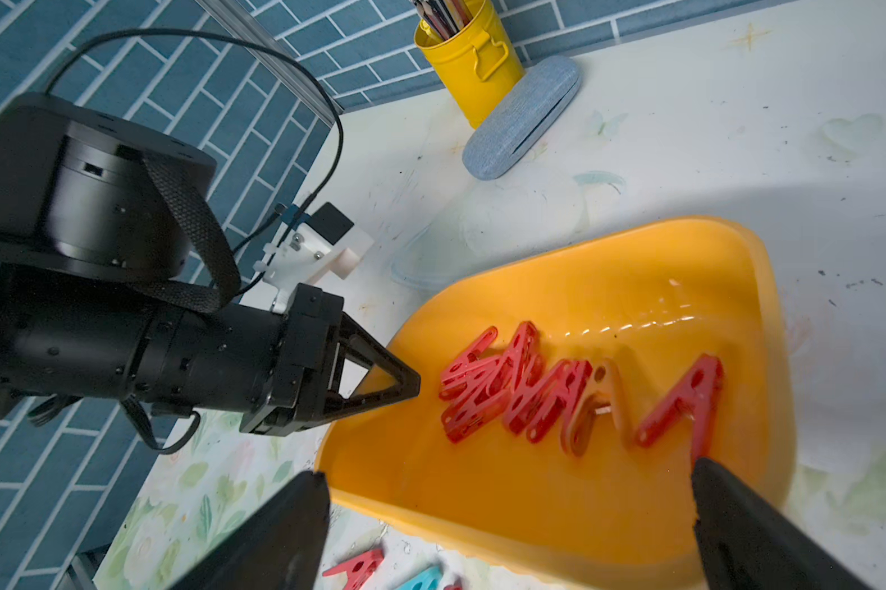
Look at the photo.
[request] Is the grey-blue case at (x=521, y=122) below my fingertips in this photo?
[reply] No.
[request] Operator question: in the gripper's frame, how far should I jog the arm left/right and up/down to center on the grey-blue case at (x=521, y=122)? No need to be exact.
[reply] 22 mm to the right, 33 mm up.
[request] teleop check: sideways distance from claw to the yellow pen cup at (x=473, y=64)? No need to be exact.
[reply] 30 mm to the left.
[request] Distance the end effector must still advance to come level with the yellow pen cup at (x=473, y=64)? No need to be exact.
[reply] ~386 mm.
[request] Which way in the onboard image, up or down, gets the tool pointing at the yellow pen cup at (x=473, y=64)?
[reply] Up.
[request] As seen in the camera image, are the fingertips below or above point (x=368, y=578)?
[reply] Above.
